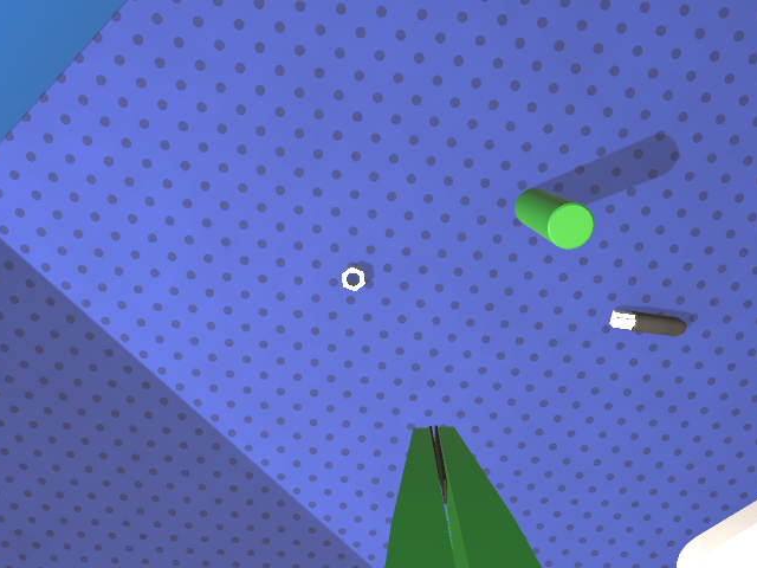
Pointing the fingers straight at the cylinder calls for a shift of 8cm to the right and 4cm up.
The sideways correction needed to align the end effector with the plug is 19cm to the right.
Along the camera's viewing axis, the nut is 39cm out.
